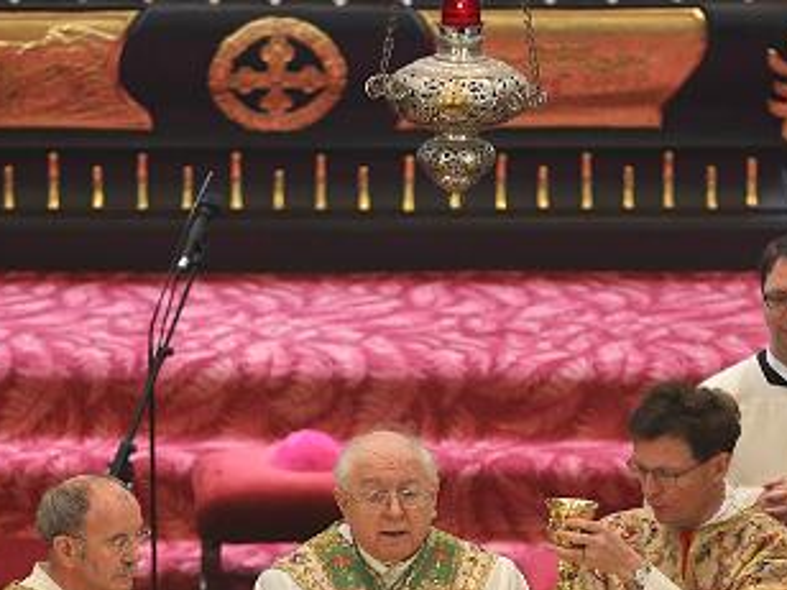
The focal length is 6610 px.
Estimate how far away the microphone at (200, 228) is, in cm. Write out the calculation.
Edge pixels: (212, 169), (185, 274)
Physical size across the view ≈ 30.0 cm
Size in the image = sqrt((212 - 185)^2 + (274 - 169)^2) = 108 px
Depth = focal length * physical size / size in the image = 6610 * 30.0 / 108 = 1836.1 cm
